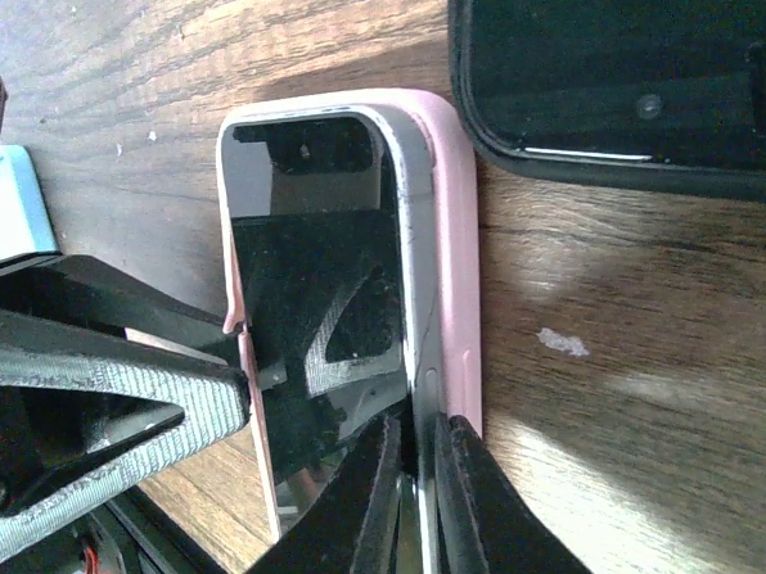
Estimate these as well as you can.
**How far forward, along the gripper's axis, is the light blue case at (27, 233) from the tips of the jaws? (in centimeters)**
~18.8 cm

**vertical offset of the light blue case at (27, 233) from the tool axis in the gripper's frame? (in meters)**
Down by 0.031 m

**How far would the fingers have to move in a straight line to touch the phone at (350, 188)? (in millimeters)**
~50 mm

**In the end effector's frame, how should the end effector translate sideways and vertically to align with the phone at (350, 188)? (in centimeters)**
Left by 1.2 cm / up by 4.6 cm

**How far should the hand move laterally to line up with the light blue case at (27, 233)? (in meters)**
Left by 0.220 m

